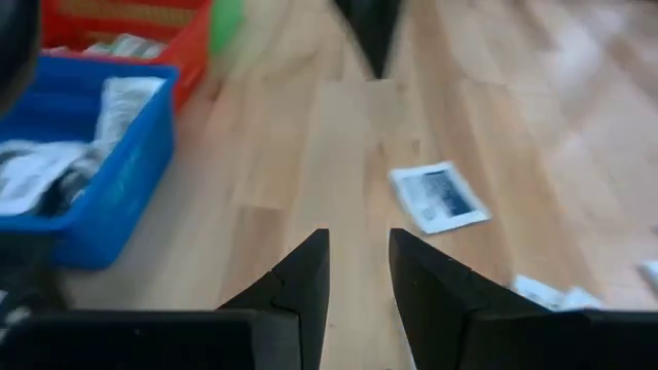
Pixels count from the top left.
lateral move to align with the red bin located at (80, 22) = 22.5 cm left
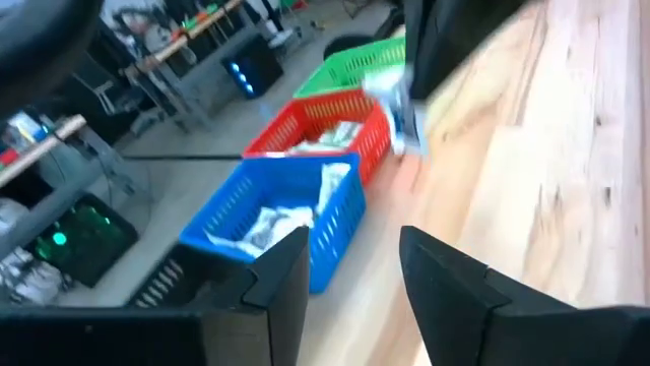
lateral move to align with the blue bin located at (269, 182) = 7.5 cm left
